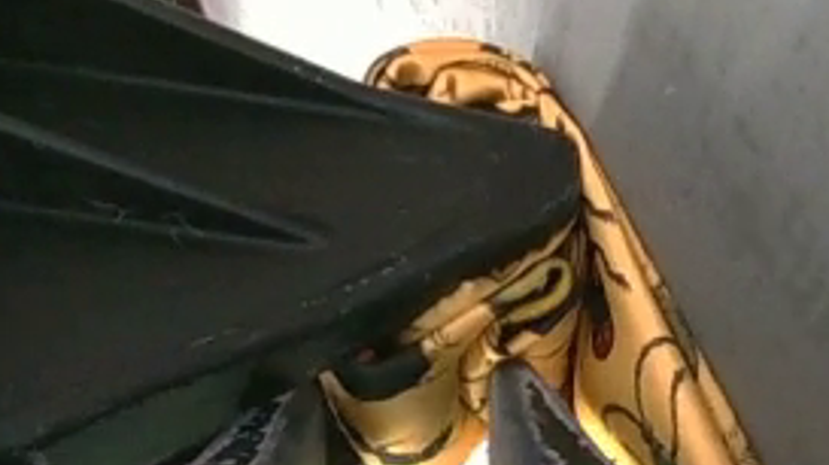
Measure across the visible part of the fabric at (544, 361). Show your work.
Physical size ≈ 4.3 cm
Edge pixels: (366, 457), (669, 295)
Apparent size = √((669 - 366)² + (457 - 295)²) = 344 px
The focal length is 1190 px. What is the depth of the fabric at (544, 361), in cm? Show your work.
Distance = focal length · physical size / apparent size = 1190 · 4.3 / 344 = 14.9 cm
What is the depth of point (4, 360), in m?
0.117
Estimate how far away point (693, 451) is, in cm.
12.8
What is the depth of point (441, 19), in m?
0.194
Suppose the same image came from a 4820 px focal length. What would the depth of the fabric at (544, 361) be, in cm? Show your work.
Distance = focal length · physical size / apparent size = 4820 · 4.3 / 344 = 60.2 cm
